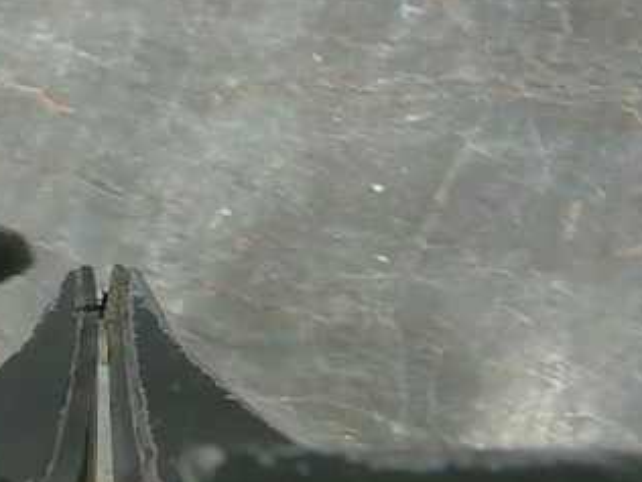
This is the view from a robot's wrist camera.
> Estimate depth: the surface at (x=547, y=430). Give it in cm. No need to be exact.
It's roughly 28 cm from the lens.
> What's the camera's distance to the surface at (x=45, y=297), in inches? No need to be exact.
It's roughly 15 in from the lens.
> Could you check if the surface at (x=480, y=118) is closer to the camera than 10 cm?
no
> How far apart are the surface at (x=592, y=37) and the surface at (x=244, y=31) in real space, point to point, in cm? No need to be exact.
Just about 14 cm.
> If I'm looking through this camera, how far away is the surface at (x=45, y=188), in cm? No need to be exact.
Looks like 41 cm.
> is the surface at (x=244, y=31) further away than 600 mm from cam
no
